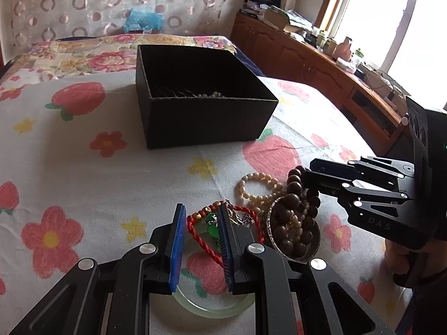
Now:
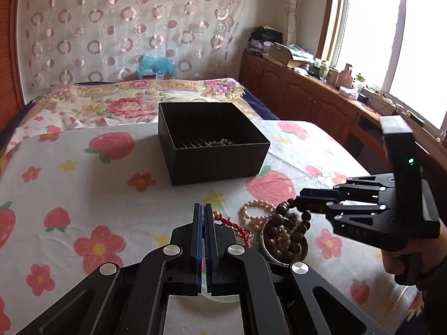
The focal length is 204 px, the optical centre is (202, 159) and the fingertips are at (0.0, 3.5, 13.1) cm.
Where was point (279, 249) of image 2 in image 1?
[289, 239]
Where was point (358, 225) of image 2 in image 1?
[382, 215]
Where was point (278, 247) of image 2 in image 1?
[286, 237]
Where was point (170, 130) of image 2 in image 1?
[148, 74]
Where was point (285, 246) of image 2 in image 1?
[295, 236]
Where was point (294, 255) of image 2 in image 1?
[306, 246]
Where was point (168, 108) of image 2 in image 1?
[148, 51]
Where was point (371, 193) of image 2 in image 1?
[388, 178]
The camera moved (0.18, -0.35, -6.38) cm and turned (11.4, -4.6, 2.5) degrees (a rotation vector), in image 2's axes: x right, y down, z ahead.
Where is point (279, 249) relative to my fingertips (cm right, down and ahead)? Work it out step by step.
In image 1: (289, 239)
Lens distortion: large, but it mostly cancels out here
Without the rotation = (289, 239) rotated by (-11.4, 4.6, -2.5) degrees = (325, 290)
Disparity in x = 325 - 279 = 46 px
Pixels from centre = 325 - 202 = 123 px
Depth = (focal length · move right - pixels from centre · move ahead) / disparity = (204 · 0.18 - 123 · (-6.38)) / 46 = (36.72 - (-784.74)) / 46 = 821.46 / 46 = 17.9 cm
Right of the camera ≈ 7.7 cm
Down from the camera ≈ 9.0 cm
Offset = (right, down, depth) - fingertips = (7.7, 9.0, 17.9) - (0.0, 3.5, 13.1) = (7.7, 5.5, 4.8) cm
Is that point where the fingertips would close? no
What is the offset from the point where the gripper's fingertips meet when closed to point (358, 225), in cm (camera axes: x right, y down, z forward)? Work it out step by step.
In image 1: (382, 215)
Lens distortion: too large to triangulate
Depth ≈ 13.6 cm
Right of the camera ≈ 13.9 cm
Down from the camera ≈ 5.9 cm
Offset = (right, down, depth) - fingertips = (13.9, 5.9, 13.6) - (0.0, 3.5, 13.1) = (13.9, 2.4, 0.5) cm
Is that point where the fingertips would close? no
